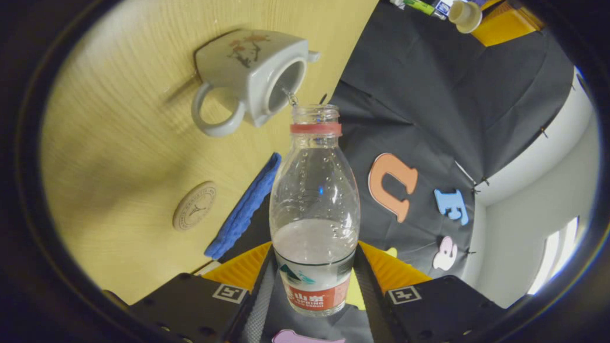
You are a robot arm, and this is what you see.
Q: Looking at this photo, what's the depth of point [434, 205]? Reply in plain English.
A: Point [434, 205] appears at a camera distance of 845 mm.
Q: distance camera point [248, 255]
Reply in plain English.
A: The z-distance from the camera to point [248, 255] is 115 mm.
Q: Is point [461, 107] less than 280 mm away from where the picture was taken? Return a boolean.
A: false
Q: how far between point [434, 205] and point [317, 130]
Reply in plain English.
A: The straight-line distance between point [434, 205] and point [317, 130] is 1056 mm.
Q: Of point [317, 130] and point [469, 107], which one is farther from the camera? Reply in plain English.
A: Of point [469, 107] and point [317, 130], the one farther from the camera is point [469, 107].
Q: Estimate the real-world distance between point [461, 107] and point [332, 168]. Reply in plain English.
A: The direct distance between point [461, 107] and point [332, 168] works out to 1039 mm.
